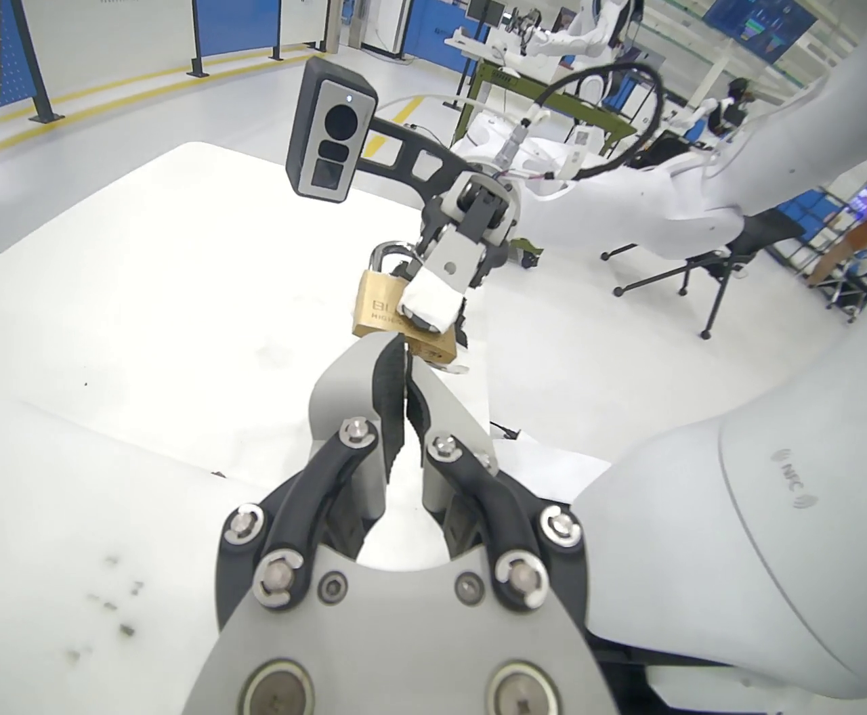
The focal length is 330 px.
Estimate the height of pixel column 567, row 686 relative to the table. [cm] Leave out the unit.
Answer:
23.5
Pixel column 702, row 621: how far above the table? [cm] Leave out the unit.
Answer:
8.5
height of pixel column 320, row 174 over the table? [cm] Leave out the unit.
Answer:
20.5
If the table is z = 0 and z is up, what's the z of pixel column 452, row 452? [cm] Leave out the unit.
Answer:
21.6
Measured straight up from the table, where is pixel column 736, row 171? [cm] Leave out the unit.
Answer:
27.5
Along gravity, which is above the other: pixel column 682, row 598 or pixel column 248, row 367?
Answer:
pixel column 682, row 598
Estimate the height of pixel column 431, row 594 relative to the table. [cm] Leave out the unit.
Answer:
22.6
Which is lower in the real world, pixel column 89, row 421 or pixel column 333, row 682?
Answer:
pixel column 89, row 421
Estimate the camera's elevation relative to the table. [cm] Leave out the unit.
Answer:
29.1
